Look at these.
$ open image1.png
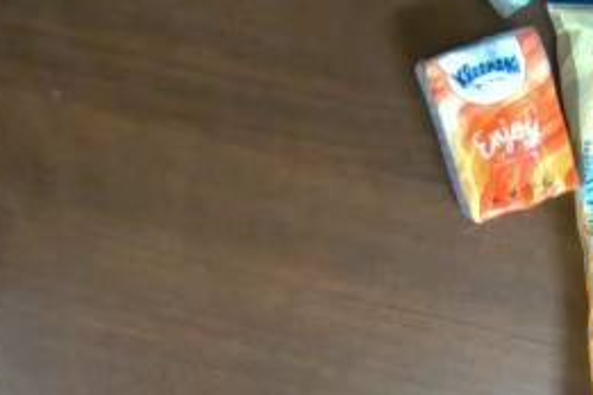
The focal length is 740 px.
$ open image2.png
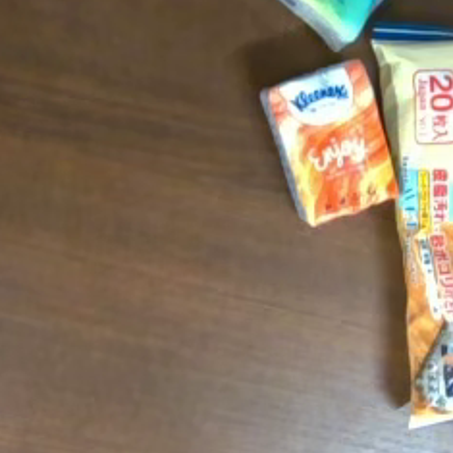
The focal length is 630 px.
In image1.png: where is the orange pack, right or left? right
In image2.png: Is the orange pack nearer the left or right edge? right
